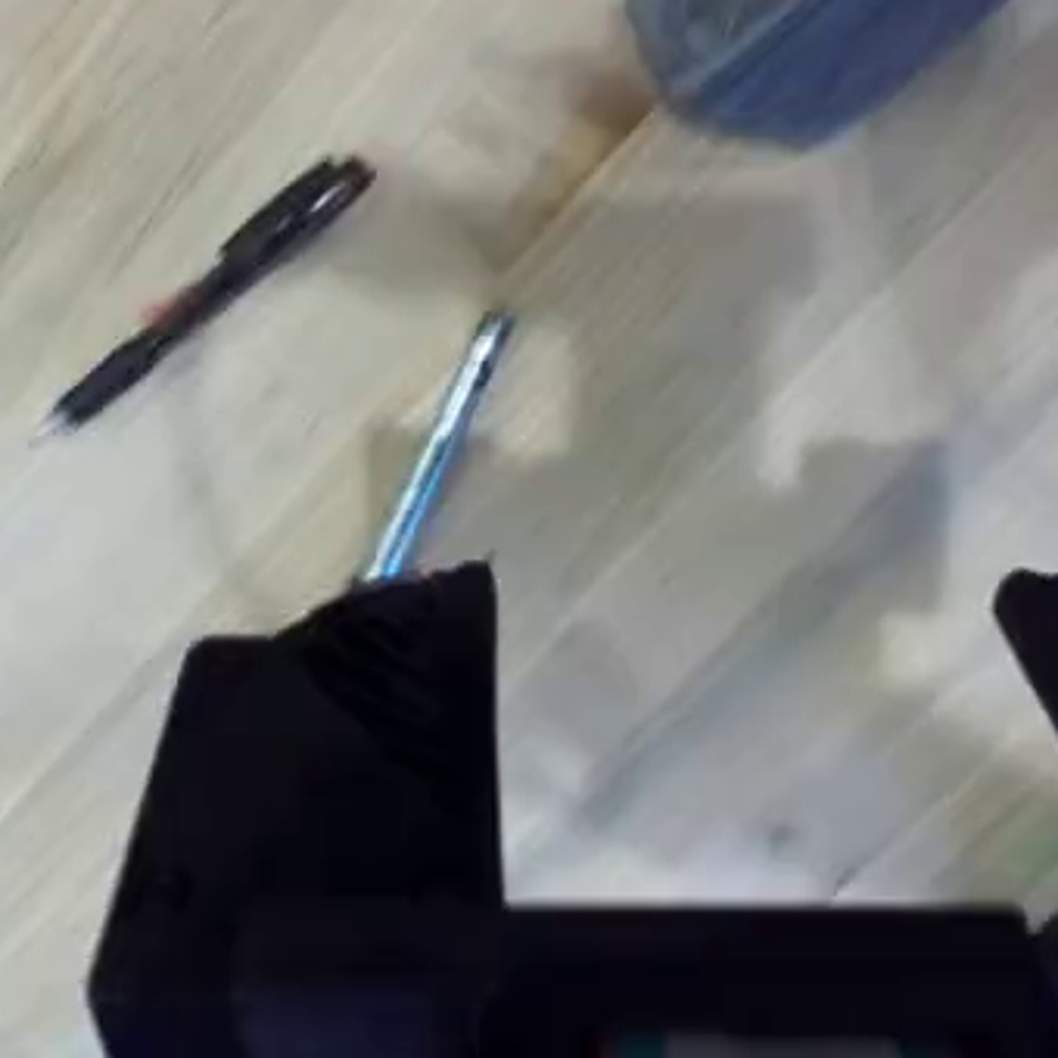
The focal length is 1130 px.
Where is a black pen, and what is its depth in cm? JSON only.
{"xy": [331, 185], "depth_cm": 35.2}
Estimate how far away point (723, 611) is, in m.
0.377
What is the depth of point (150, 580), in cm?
38.4
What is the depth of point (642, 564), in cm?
37.6
